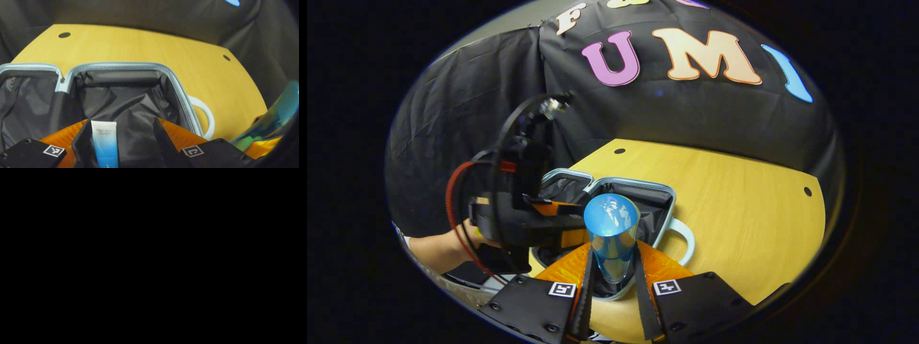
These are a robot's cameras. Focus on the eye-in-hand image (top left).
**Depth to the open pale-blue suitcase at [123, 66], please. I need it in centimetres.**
About 25.0cm from the camera.

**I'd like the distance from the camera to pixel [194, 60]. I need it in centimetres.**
About 48.4cm from the camera.

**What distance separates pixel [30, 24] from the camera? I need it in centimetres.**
34.1cm.

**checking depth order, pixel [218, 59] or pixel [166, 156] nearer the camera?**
Pixel [166, 156] is closer.

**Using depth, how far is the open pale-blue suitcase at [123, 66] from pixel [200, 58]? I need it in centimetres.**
The distance is about 39.7cm.

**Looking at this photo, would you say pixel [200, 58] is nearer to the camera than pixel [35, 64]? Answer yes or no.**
No.

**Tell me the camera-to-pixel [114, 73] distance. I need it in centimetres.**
Somewhere near 25.0cm.

